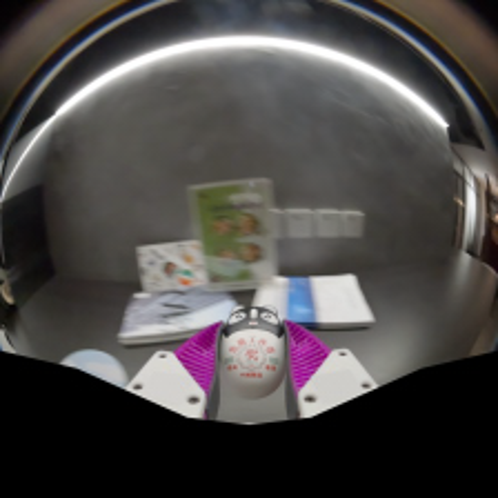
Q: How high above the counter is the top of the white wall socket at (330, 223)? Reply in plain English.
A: It reaches 23.3 centimeters.
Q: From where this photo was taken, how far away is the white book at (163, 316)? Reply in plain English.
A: 43.6 centimeters from the camera.
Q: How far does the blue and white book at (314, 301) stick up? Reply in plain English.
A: Its top is 3.5 centimeters up.
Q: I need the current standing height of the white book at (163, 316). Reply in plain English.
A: Its top is 2.3 centimeters up.
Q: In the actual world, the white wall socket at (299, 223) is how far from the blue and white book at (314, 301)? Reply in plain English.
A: I'd say 25.4 centimeters.
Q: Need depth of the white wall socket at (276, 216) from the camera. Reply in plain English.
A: 59.5 centimeters or so.
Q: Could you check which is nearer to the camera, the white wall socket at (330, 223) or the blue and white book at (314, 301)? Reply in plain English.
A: Pretty sure it's the blue and white book.
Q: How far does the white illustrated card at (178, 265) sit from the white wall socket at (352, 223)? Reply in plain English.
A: 60.2 centimeters or so.
